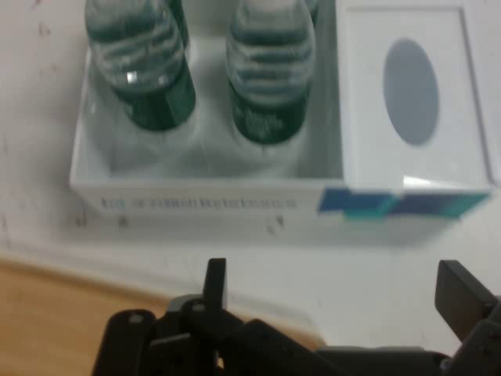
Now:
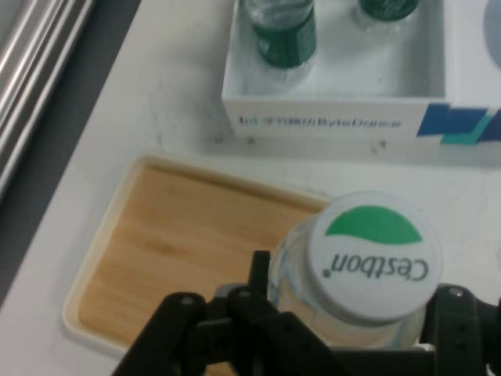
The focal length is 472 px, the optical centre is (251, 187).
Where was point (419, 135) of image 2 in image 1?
[321, 211]
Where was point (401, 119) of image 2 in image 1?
[297, 200]
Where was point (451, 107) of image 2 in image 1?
[350, 193]
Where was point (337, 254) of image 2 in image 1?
out of view
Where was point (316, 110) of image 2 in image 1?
[195, 193]
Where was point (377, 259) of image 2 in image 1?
out of view
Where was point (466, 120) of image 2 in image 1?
[370, 200]
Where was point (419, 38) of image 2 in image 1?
[317, 91]
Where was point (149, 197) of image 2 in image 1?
out of view
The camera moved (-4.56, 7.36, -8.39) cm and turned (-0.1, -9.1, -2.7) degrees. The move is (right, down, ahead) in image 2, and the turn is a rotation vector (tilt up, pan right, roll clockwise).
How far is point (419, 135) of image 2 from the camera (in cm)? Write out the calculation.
Same point in image 1: (321, 211)
Lens distortion: small
Without the rotation = (321, 211) rotated by (0.1, 9.1, 2.7) degrees = (399, 216)
Shift in y = 216 - 135 = 81 px
Pixels from centre = 216 - 187 = 29 px
Depth = (focal length * move down - pixels from centre * move ahead) / shift = (472 * 7.36 - 29 * (-8.39)) / 81 = (3473.92 - (-243.31)) / 81 = 3717.23 / 81 = 45.9 cm
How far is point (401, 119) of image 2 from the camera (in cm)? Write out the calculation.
Same point in image 1: (297, 200)
Lens distortion: small
Without the rotation = (297, 200) rotated by (0.1, 9.1, 2.7) degrees = (374, 204)
Shift in y = 204 - 119 = 85 px
Pixels from centre = 204 - 187 = 17 px
Depth = (focal length * move down - pixels from centre * move ahead) / shift = (472 * 7.36 - 17 * (-8.39)) / 85 = (3473.92 - (-142.63)) / 85 = 3616.55 / 85 = 42.5 cm
